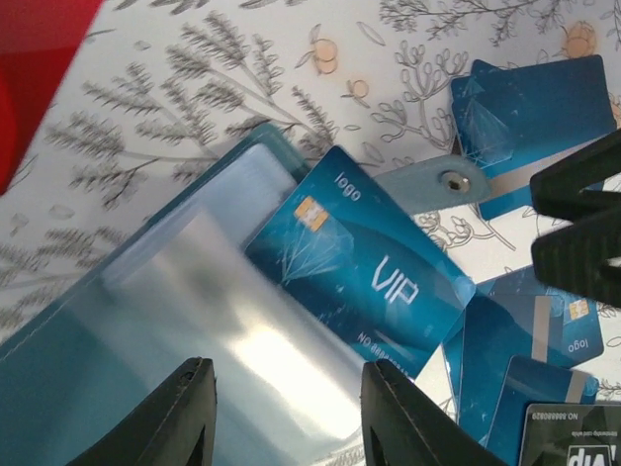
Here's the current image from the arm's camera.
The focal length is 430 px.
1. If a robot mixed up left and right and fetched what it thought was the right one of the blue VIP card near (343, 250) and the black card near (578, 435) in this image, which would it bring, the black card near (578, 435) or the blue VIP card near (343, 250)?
the blue VIP card
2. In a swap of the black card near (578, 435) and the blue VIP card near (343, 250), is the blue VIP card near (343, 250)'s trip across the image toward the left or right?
right
